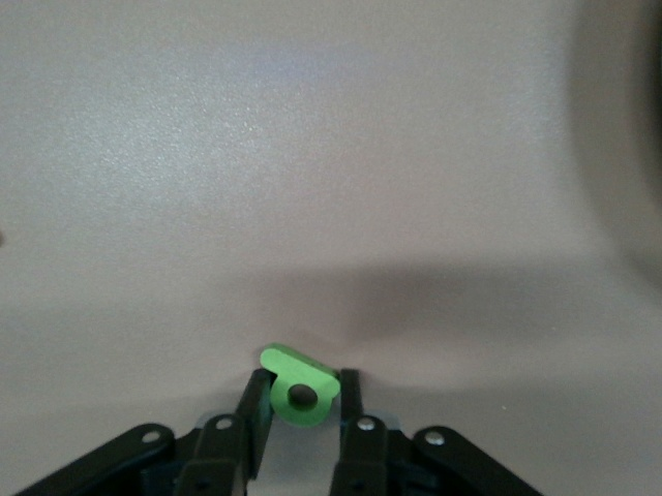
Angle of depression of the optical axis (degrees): 85
